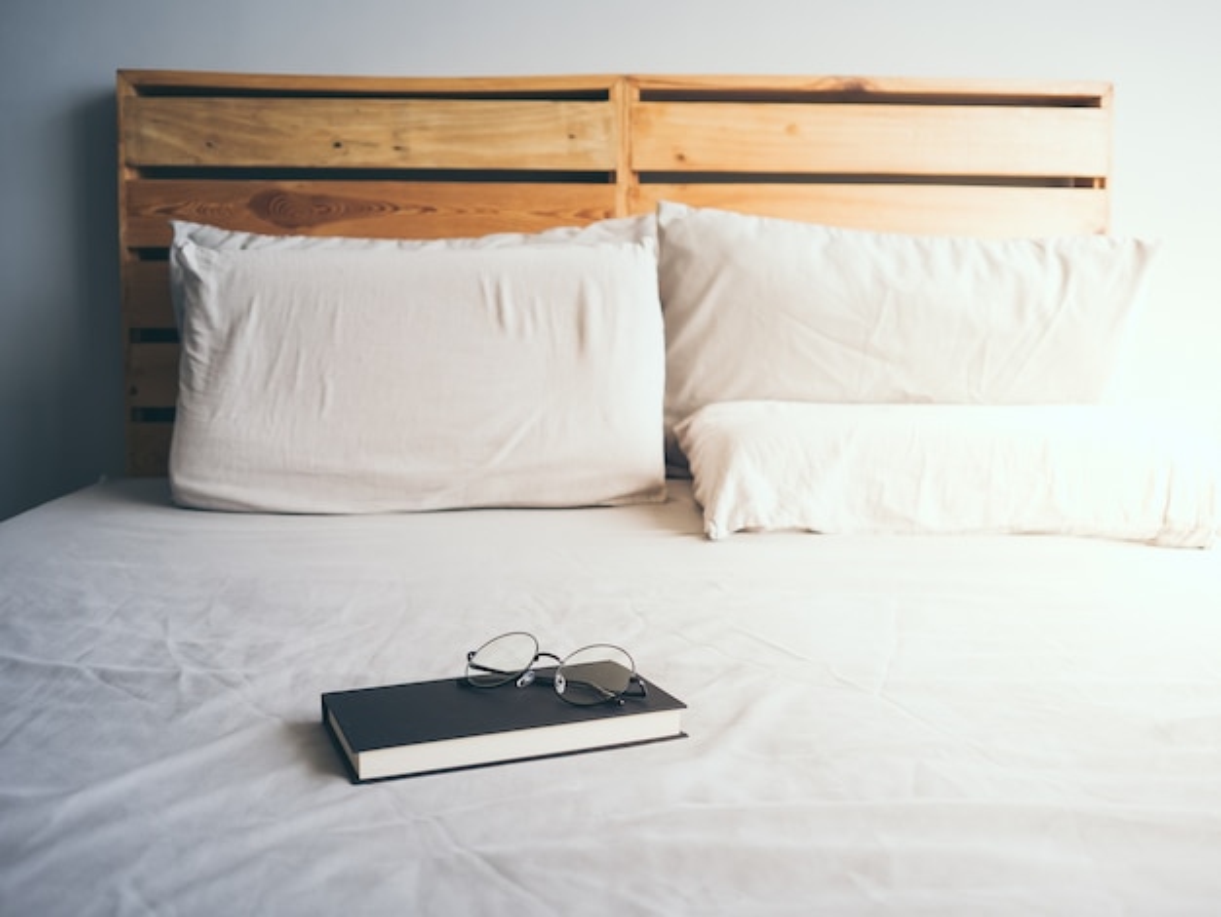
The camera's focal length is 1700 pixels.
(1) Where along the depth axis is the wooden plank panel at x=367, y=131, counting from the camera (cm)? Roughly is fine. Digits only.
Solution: 230
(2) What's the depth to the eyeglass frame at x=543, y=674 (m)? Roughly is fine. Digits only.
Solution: 1.27
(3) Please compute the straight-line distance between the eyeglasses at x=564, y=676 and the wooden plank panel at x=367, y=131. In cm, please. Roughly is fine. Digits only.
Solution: 125
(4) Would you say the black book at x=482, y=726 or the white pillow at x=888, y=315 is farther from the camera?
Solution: white pillow
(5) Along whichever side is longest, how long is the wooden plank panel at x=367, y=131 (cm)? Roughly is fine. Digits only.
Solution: 66
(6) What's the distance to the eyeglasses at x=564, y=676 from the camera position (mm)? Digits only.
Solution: 1252
